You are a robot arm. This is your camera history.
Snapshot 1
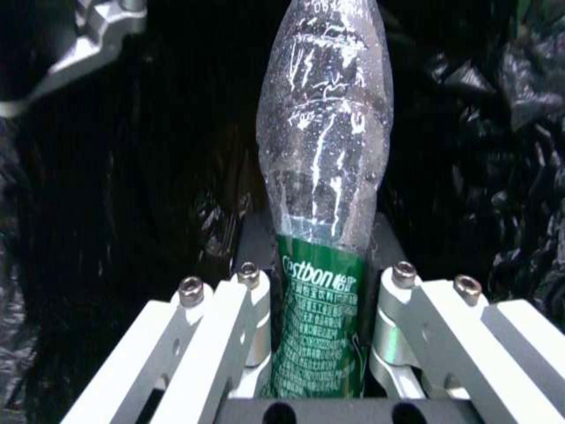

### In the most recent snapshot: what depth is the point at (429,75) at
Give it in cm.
roughly 17.0 cm

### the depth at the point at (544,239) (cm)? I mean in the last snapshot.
roughly 15.8 cm

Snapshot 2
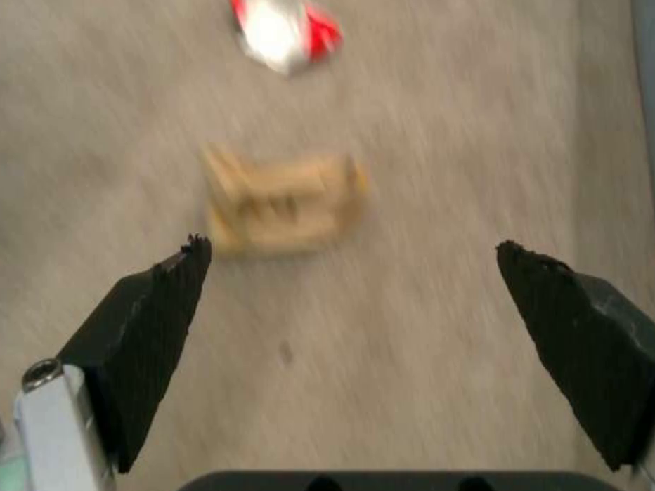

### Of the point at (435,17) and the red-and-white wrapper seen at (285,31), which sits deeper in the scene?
the point at (435,17)

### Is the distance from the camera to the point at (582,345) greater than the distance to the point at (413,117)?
no

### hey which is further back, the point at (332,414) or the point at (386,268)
the point at (386,268)

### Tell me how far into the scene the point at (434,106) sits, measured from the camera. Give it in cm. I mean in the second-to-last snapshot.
roughly 17.2 cm

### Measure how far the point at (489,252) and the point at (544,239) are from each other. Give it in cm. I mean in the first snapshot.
roughly 2.6 cm

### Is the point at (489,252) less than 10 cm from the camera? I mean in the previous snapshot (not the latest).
no

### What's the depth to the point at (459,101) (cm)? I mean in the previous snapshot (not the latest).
roughly 16.5 cm

